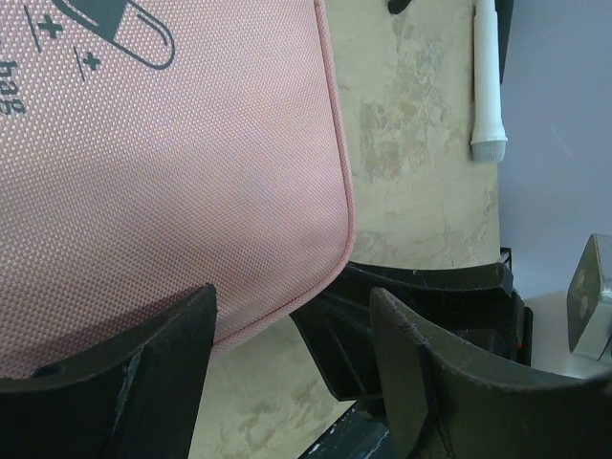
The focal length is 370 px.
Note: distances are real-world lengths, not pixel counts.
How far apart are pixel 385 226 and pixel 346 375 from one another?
221 mm

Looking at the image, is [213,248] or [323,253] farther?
[323,253]

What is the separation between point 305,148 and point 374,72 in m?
0.242

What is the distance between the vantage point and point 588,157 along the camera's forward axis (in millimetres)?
584

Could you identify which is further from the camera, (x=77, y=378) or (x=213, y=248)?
(x=213, y=248)

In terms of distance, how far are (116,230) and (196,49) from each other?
2.87 inches

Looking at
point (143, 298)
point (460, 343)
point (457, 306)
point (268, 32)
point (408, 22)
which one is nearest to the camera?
point (460, 343)

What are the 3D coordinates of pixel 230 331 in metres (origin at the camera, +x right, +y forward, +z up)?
(-0.034, 0.154, -0.041)

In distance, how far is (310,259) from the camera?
184mm

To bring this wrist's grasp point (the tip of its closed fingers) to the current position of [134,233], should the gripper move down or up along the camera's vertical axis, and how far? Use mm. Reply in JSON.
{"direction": "up", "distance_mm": 24}

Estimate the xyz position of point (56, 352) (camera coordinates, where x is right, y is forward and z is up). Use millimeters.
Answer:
(-76, 109, -35)

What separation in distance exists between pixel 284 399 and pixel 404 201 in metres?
0.251

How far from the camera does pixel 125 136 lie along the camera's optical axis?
0.120 metres

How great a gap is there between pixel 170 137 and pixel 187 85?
0.83 inches

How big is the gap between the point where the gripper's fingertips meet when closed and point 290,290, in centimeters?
2.8

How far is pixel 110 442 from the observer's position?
0.069 meters

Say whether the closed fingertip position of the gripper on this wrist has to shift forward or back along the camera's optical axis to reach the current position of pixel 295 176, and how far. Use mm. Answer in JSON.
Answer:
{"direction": "forward", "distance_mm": 26}

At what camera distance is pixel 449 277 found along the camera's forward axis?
199mm

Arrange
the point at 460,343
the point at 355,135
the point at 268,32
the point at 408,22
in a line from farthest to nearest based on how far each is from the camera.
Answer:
the point at 408,22 → the point at 355,135 → the point at 268,32 → the point at 460,343

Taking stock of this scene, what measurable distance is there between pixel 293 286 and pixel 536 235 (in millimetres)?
646

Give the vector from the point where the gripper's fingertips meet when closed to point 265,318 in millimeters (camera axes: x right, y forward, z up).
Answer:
(-13, 17, -14)

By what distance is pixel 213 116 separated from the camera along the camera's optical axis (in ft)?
0.468

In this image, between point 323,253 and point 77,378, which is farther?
point 323,253

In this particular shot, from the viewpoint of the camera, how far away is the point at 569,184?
61.2 centimetres

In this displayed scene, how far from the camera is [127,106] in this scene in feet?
0.393

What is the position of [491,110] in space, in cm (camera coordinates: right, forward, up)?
(25.5, 52.8, 17.4)

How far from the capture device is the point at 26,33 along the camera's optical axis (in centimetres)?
10.2
